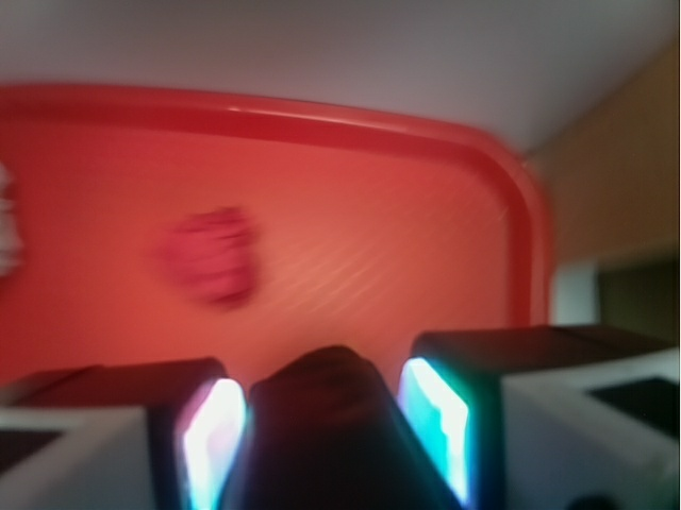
(1) How far does the surface at 291,21 lie from the point of view of this shot? Use centimetres.
Solution: 14.9 centimetres.
(2) Can you tell how far the surface at 76,200 is from the camera? Use centimetres.
Solution: 18.3 centimetres.
(3) Quick one: depth of the surface at 328,290? Use centimetres.
Solution: 18.4 centimetres.
(4) Where along the depth axis is the surface at 51,333, counting from the camera? Use centimetres.
Solution: 17.4 centimetres.
(5) Camera-to-surface at 234,129 range? Use centimetres.
Solution: 19.1 centimetres.
